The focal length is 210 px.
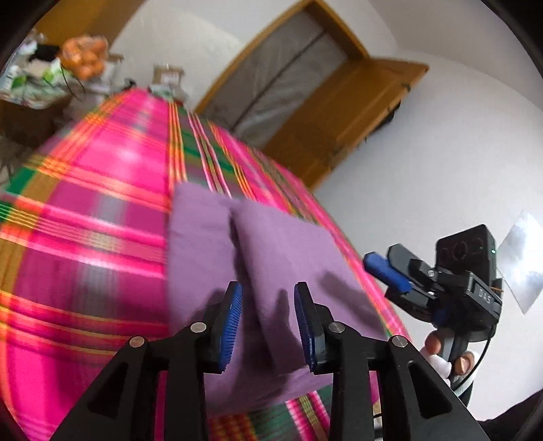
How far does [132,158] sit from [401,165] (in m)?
1.385

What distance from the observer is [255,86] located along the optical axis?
156.2 cm

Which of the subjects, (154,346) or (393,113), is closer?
(154,346)

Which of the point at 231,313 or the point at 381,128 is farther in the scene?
the point at 381,128

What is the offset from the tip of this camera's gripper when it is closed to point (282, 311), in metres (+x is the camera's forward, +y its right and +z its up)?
(0.000, 0.009, -0.017)

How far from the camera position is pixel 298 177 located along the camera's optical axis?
1402 millimetres

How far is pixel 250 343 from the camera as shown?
12.0cm

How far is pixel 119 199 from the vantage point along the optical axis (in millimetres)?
150

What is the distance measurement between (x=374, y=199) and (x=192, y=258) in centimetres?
128.6

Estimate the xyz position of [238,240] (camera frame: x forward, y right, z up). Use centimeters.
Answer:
(18.0, -2.7, -0.7)

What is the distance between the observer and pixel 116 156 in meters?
0.178

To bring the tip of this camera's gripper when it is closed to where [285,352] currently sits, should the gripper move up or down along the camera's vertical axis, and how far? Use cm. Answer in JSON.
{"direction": "down", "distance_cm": 3.6}

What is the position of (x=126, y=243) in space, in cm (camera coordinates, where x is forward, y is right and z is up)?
(12.9, -10.7, -0.8)

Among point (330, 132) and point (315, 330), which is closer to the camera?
point (315, 330)

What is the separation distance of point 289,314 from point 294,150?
1.611 meters

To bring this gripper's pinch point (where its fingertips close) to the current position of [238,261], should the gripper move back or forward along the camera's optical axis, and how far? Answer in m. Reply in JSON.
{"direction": "forward", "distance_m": 0.035}

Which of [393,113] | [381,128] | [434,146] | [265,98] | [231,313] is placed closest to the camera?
[231,313]

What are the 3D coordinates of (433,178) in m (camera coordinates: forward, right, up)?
(0.909, 0.956, 0.319)

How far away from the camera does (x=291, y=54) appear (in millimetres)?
1392

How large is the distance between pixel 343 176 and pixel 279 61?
123.7 centimetres

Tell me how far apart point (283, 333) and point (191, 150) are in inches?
12.92

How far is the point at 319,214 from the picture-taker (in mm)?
644

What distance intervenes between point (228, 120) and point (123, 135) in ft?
5.865

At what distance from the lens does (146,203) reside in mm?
172

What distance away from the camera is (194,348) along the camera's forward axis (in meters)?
0.064

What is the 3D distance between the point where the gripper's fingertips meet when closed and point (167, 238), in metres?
0.087

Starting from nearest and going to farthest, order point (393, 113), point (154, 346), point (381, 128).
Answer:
point (154, 346) < point (393, 113) < point (381, 128)
